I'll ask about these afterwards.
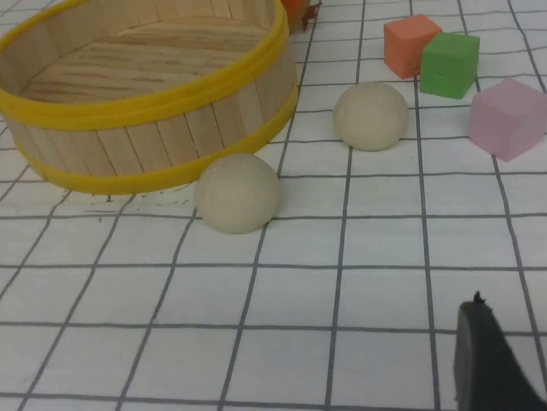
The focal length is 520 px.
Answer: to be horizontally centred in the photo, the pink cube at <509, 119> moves left.
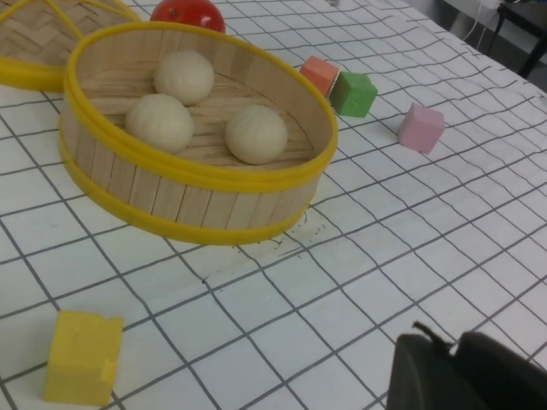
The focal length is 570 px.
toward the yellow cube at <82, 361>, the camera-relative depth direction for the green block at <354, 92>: closer
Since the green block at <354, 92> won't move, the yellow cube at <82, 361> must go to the right in the image to meet it.
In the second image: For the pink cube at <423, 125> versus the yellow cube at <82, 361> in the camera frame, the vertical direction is up.
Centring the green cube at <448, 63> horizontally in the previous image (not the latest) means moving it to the left.
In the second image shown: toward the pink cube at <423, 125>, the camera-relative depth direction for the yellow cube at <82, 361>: farther
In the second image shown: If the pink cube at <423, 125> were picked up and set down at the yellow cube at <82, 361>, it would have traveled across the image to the left.
